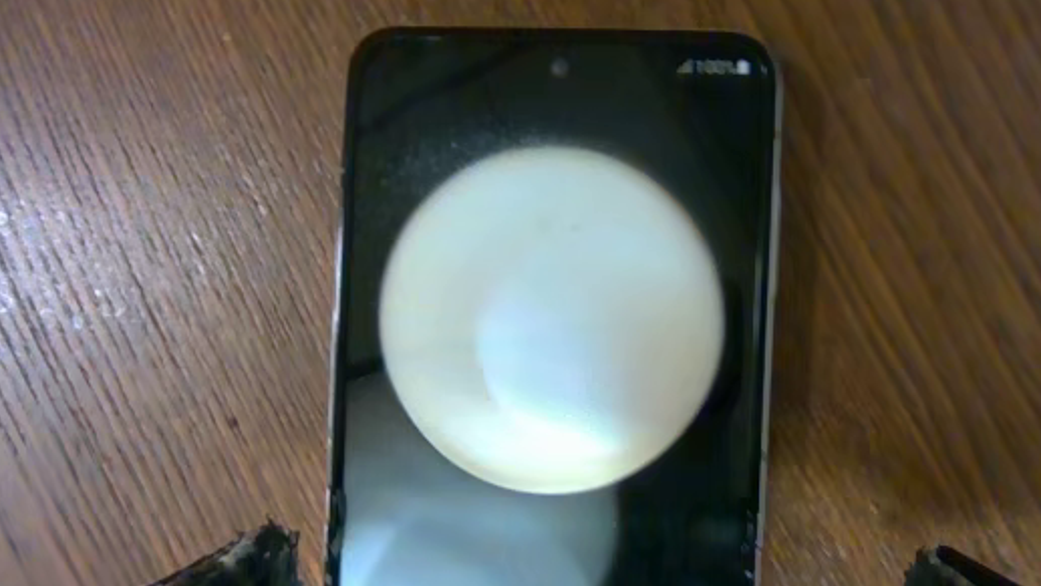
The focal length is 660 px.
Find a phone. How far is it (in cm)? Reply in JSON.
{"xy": [556, 272], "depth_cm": 11.2}
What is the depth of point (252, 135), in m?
0.122
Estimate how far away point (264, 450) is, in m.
0.121
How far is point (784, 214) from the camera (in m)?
0.117
